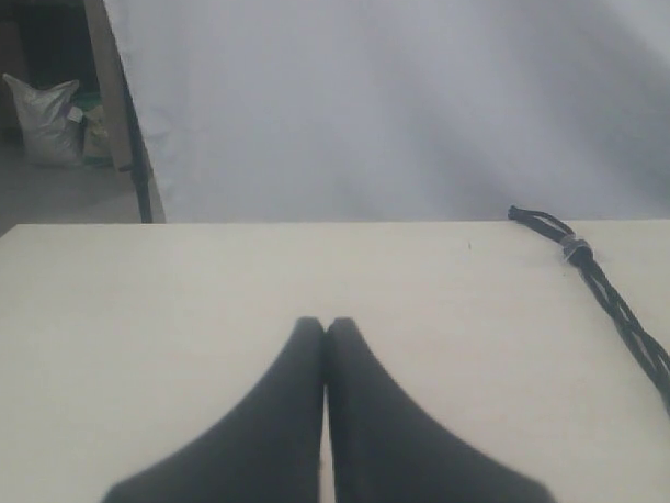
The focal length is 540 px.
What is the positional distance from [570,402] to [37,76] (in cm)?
326.1

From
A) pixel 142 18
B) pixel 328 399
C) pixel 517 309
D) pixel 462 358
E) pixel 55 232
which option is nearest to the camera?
pixel 328 399

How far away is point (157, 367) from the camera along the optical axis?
1.507ft

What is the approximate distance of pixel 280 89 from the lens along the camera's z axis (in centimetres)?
93.5

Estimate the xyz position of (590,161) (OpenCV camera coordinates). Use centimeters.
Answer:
(48.2, -16.9, 102.4)

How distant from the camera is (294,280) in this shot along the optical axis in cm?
59.6

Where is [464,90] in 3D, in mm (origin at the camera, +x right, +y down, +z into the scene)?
(231, -287, 955)

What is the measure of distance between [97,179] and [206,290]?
2.390 meters

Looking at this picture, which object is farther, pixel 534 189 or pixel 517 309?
pixel 534 189

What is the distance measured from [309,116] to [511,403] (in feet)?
2.200

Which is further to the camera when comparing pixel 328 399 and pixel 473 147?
pixel 473 147

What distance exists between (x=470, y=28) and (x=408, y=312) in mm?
595

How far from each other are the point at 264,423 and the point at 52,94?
9.837ft

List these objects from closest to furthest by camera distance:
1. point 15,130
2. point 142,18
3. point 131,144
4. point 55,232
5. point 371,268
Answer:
point 371,268 < point 55,232 < point 142,18 < point 131,144 < point 15,130

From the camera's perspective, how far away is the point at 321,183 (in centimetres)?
102.4

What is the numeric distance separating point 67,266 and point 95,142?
7.854ft

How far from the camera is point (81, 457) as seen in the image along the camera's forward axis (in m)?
0.373

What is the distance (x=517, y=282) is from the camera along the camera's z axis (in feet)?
1.957

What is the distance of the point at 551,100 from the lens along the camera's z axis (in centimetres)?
97.0

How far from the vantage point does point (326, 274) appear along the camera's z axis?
609 millimetres

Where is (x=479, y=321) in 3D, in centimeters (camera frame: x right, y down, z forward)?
(13.9, 6.7, 52.6)

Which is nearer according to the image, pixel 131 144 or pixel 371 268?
pixel 371 268

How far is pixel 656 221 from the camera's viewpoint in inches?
29.87
